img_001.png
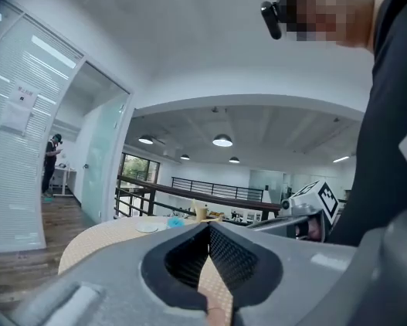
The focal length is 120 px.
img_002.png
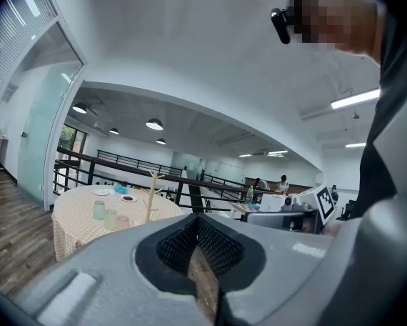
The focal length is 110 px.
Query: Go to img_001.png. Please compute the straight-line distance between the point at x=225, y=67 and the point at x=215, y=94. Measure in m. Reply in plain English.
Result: The estimated distance from the point at x=215, y=94 to the point at x=225, y=67 is 0.56 metres.
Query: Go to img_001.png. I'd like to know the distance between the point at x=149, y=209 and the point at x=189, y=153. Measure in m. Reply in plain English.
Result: The point at x=149, y=209 and the point at x=189, y=153 sit about 6.08 metres from each other.
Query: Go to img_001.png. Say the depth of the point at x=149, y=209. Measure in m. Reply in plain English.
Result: The range from the camera to the point at x=149, y=209 is 1.43 metres.
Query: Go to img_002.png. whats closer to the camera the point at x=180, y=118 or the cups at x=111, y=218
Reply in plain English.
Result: Between the point at x=180, y=118 and the cups at x=111, y=218, the one more in the foreground is the cups at x=111, y=218.
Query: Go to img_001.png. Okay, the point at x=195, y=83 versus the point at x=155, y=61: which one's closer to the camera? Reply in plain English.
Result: When the point at x=195, y=83 and the point at x=155, y=61 are compared by distance to the camera, the closer is the point at x=195, y=83.
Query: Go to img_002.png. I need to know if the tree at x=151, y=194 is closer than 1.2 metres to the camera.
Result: yes
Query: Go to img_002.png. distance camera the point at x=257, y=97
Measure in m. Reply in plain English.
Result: The camera is separated from the point at x=257, y=97 by 2.10 metres.
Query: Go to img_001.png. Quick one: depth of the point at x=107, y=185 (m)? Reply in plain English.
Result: The range from the camera to the point at x=107, y=185 is 1.44 metres.
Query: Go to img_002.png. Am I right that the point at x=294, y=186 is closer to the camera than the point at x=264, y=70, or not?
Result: no
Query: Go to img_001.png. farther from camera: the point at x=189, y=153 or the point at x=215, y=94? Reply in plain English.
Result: Of the point at x=189, y=153 and the point at x=215, y=94, the one with the larger depth is the point at x=189, y=153.
